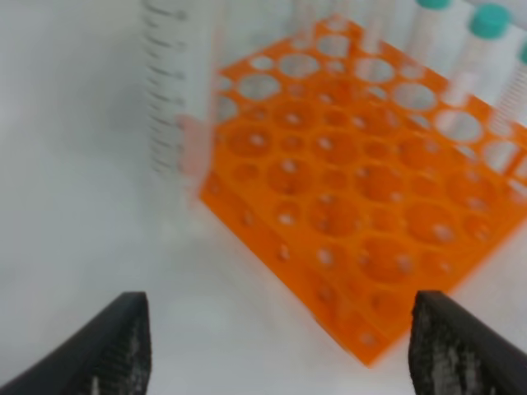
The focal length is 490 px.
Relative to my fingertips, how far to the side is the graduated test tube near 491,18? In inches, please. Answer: right by 4.9 in
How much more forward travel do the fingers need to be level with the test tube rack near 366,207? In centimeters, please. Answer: 16.4 cm
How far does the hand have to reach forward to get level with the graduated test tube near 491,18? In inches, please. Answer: 7.9 in
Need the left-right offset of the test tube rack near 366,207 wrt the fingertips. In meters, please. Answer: right by 0.056 m
